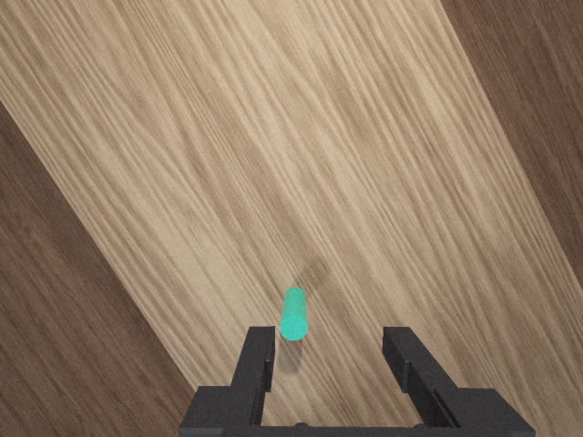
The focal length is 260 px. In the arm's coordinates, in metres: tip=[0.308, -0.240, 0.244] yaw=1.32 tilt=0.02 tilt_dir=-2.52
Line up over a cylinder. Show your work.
Cylinder: pixel (293, 314)
Spot straight below the gripper: (312, 255)
Gap right in the picture ≈ -0.022 m
Gap up in the picture ≈ -0.043 m
Picture right, in the arm's axes = (cos(yaw), sin(yaw)) = (cos(1.32), sin(1.32)) = (0.248, 0.969)
Picture up, in the arm's axes = (-sin(yaw), cos(yaw)) = (-0.969, 0.248)
Move = gap right × picture right + gap up × picture up = -0.022 × (0.248, 0.969) + (-0.043) × (-0.969, 0.248) = (0.036, -0.032) m
Target = tip + move = (0.308, -0.240) + (0.036, -0.032) = (0.344, -0.272) m
Length of the move = √(0.036² + (-0.032)²) = 0.048 m
Already lined up (within 0.02 m)? 0.048 ≥ 0.02, so no
